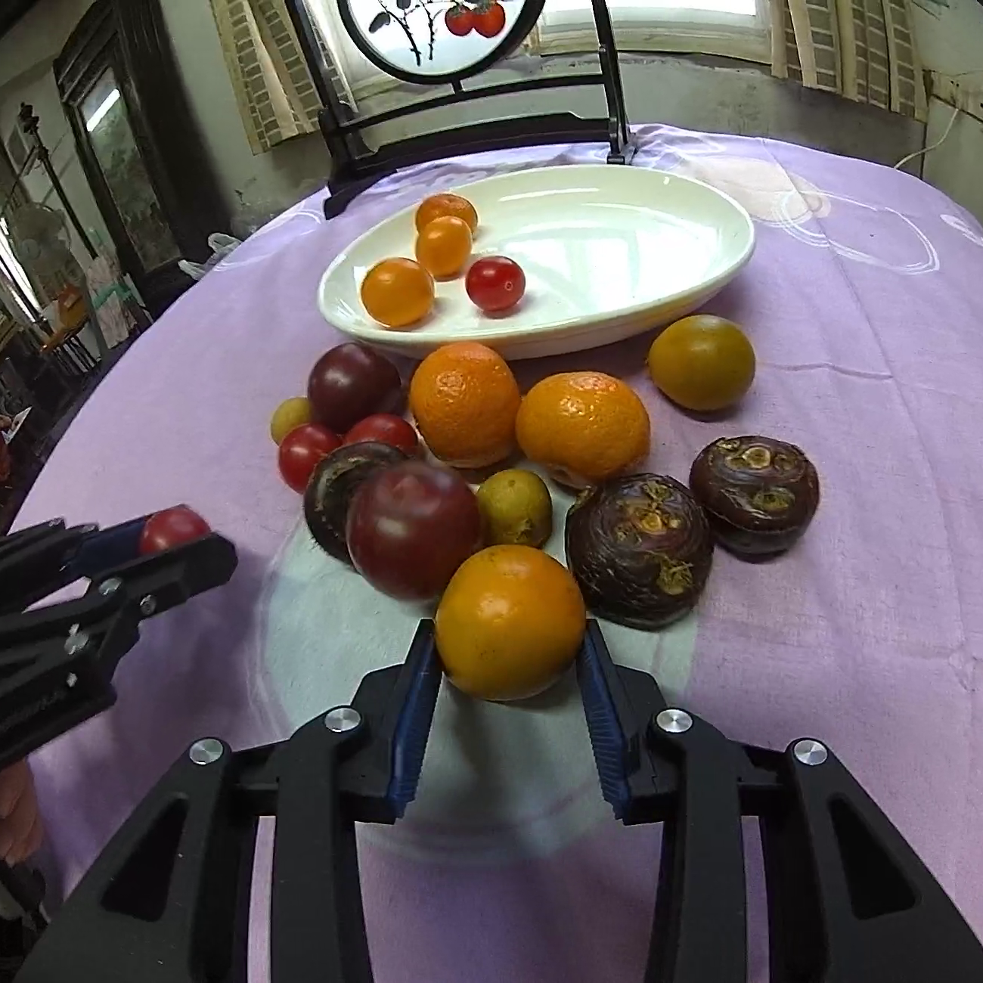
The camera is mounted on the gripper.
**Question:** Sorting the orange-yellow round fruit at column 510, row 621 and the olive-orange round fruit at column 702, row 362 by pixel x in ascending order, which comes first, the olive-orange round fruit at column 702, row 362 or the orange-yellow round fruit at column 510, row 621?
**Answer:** the orange-yellow round fruit

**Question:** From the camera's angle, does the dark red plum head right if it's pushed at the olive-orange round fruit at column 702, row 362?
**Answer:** yes

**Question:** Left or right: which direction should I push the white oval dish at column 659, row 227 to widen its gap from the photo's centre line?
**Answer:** right

